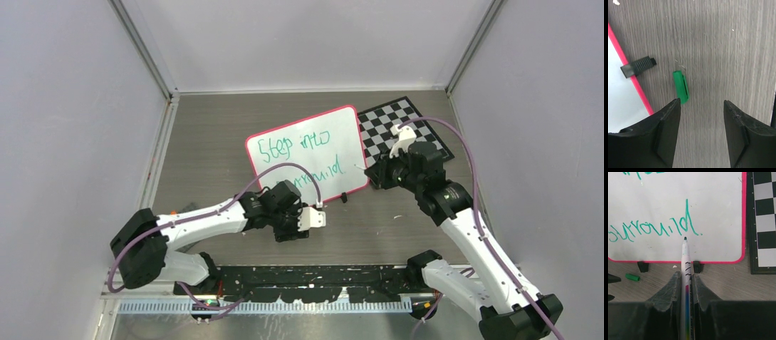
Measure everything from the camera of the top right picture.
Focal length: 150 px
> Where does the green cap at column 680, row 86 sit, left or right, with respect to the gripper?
Left.
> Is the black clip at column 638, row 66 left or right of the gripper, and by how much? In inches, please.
2.6 in left.
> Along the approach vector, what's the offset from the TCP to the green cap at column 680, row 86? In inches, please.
1.4 in.
